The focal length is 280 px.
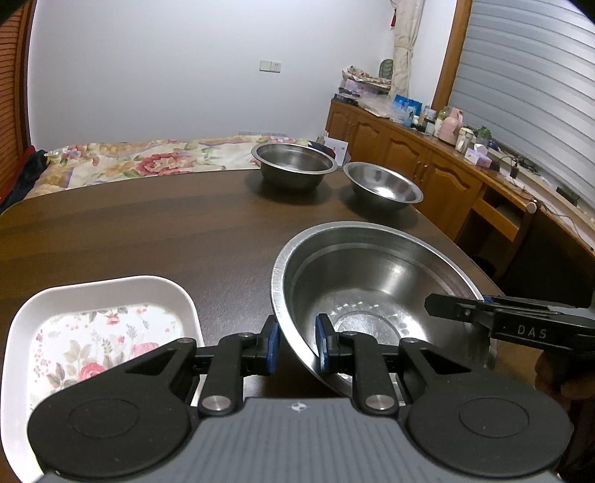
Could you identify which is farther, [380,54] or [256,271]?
[380,54]

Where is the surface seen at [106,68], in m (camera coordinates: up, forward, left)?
(1.341, 1.226, 1.373)

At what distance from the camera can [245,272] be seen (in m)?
0.258

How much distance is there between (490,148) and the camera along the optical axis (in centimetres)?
131.2

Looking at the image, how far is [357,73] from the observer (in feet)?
6.124

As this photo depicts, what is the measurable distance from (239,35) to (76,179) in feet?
5.089

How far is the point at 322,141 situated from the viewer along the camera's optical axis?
2.121m

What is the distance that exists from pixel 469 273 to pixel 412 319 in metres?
0.176

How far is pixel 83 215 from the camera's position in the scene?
0.890 feet

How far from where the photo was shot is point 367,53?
74.88 inches

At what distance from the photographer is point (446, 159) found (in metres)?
1.258

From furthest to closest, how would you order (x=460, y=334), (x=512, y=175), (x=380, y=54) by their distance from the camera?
1. (x=380, y=54)
2. (x=512, y=175)
3. (x=460, y=334)

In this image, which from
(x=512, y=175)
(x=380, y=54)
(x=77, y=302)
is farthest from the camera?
(x=380, y=54)

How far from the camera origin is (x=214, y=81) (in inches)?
66.25

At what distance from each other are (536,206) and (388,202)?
0.500 m

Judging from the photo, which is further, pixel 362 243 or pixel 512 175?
pixel 512 175

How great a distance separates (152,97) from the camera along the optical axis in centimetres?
155.3

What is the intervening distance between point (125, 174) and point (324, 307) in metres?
1.055

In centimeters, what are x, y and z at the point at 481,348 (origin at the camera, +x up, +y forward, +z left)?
(-6.6, 16.6, -13.3)

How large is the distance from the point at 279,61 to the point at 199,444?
2326 mm

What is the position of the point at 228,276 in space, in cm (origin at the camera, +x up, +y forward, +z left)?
(-1.6, 24.8, 6.7)

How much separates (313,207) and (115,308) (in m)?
0.280

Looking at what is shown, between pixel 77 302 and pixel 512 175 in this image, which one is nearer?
pixel 77 302
